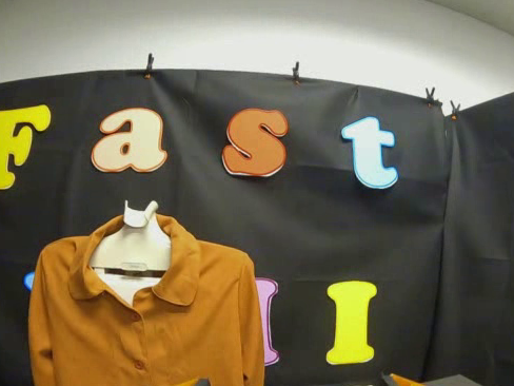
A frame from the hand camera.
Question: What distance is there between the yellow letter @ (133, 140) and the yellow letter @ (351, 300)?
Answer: about 873 millimetres

